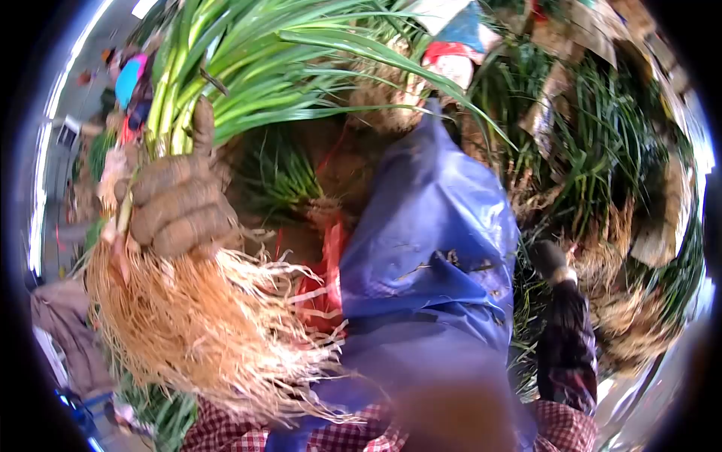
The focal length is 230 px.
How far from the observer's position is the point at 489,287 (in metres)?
0.327

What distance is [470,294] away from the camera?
1.010ft

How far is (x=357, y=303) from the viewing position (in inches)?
13.39

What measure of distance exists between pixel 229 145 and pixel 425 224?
981 mm

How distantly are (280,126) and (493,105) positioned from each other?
71.2 centimetres

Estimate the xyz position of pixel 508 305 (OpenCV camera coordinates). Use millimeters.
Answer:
(242, 137, 332)

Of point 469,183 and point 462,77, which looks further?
point 462,77

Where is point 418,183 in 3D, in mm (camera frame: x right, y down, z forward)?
(57, -50, 262)

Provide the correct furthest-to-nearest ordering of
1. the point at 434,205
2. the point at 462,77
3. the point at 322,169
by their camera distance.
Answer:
the point at 322,169
the point at 462,77
the point at 434,205

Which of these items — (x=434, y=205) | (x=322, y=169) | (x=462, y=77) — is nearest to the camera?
(x=434, y=205)

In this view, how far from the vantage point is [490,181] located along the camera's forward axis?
1.025 feet

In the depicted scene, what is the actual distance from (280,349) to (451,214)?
0.819 feet

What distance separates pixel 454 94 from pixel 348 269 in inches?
10.70

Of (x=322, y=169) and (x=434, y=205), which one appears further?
(x=322, y=169)

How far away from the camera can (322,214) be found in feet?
2.268

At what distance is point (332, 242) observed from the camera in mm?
355

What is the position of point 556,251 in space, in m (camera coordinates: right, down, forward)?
(0.389, 0.050, 0.363)

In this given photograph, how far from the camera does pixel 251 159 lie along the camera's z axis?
30.30 inches

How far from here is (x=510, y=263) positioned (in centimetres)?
36.4

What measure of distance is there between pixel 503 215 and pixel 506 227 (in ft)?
0.081

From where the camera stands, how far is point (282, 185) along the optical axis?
747 millimetres

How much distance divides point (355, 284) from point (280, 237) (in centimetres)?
58.7
